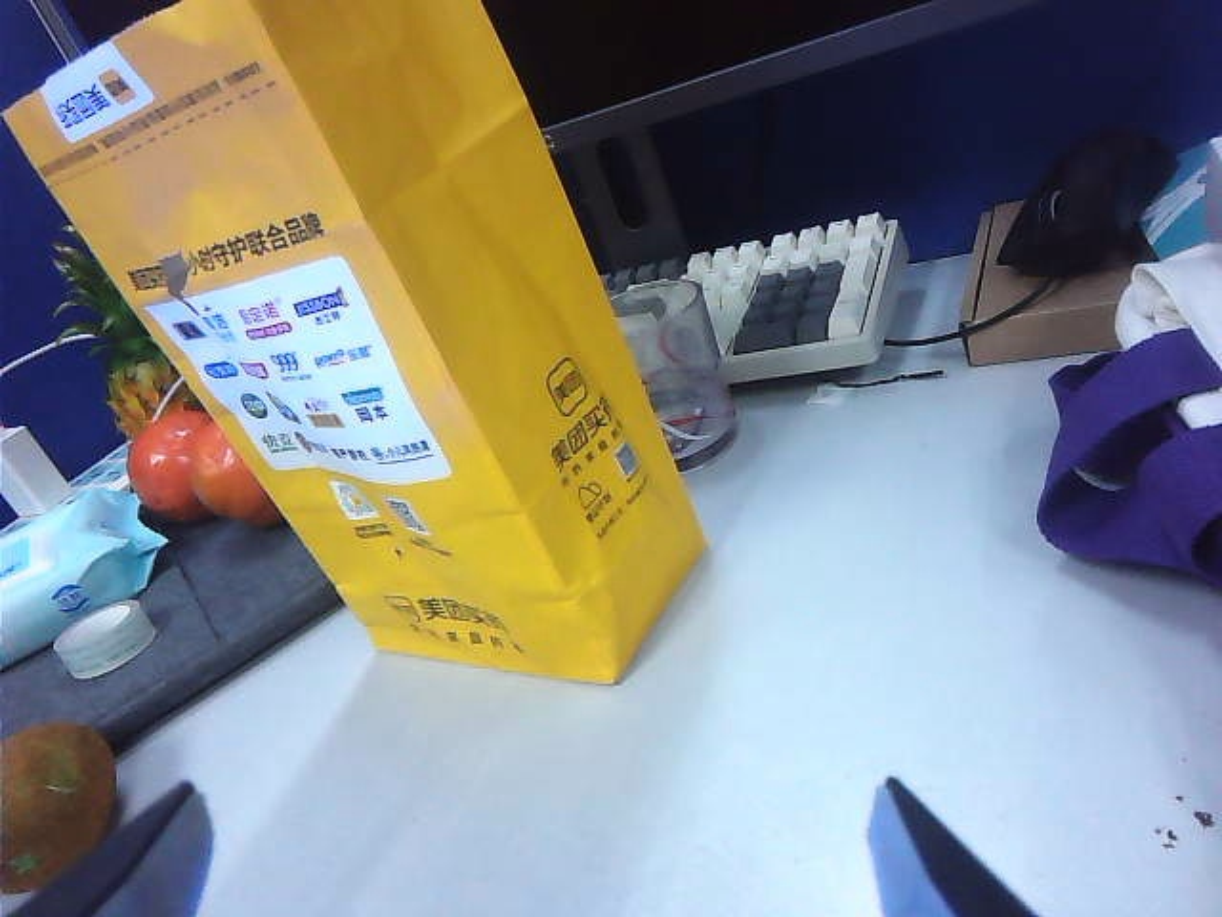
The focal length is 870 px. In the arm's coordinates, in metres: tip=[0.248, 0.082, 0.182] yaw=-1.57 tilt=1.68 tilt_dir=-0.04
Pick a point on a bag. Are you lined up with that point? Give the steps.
Bag: at (392, 329)
Where the gripper would land, going straight down: below the picture
Error right in the picture ~ -0.070 m
Error up in the picture ~ 0.207 m
Picture right, in the arm's axes = (cos(yaw), sin(yaw)) = (cos(-1.57), sin(-1.57)) = (0.001, -1.000)
Picture up, in the arm's axes = (-sin(yaw), cos(yaw)) = (1.000, 0.001)
Move = error right * picture right + error up * picture up = -0.070 * (0.001, -1.000) + 0.207 * (1.000, 0.001) = (0.207, 0.070) m
Goal = tip + move = (0.248, 0.082) + (0.207, 0.070) = (0.455, 0.152) m
Length of the move = sqrt(0.207**2 + 0.070**2) = 0.219 m
Lined up (within 0.02 m)? 0.219 >= 0.02, so no
